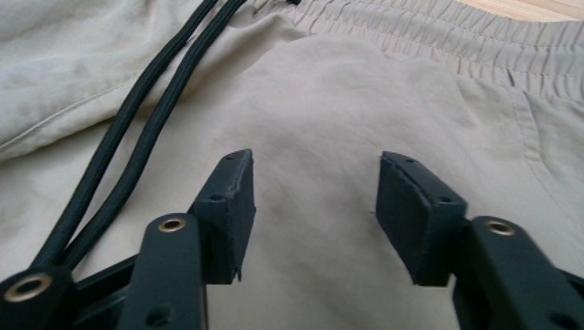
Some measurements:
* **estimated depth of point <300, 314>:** 4.6 in
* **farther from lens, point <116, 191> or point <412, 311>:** Point <116, 191>
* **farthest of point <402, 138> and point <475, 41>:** Point <475, 41>
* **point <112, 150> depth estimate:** 6.0 in
